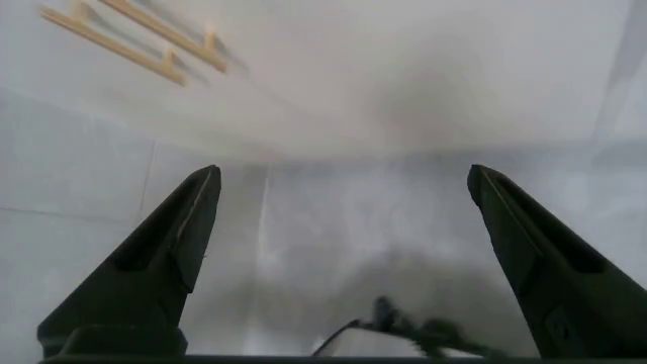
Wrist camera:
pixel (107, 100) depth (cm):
52.5
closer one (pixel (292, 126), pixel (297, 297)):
pixel (292, 126)
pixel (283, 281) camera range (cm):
100.0
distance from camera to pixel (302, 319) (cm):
94.5
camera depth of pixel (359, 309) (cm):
83.7
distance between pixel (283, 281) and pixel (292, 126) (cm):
61.7
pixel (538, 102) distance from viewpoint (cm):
36.4
